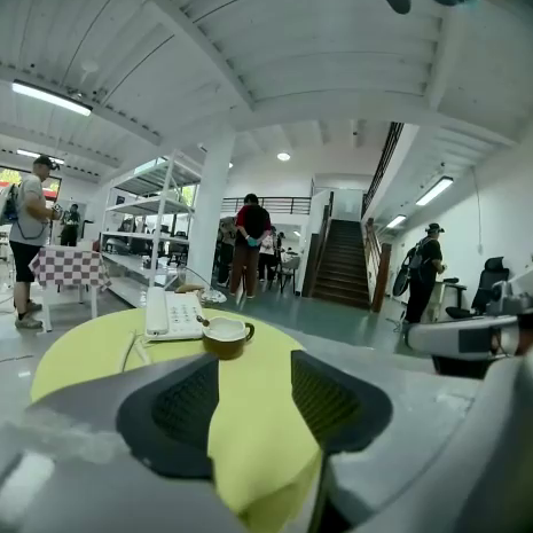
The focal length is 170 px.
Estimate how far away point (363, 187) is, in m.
5.05
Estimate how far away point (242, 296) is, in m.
2.70
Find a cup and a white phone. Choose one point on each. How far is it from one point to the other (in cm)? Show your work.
Cup: pixel (226, 336), depth ≈ 35.1 cm
White phone: pixel (172, 314), depth ≈ 42.1 cm
Gap across the image ≈ 15.4 cm
Depth gap = 42.1 − 35.1 = 7.0 cm
Straight-line distance = √(gap across the image² + depth gap²) = √(15.4² + 7.0²) = 16.9 cm
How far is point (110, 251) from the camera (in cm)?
250.8
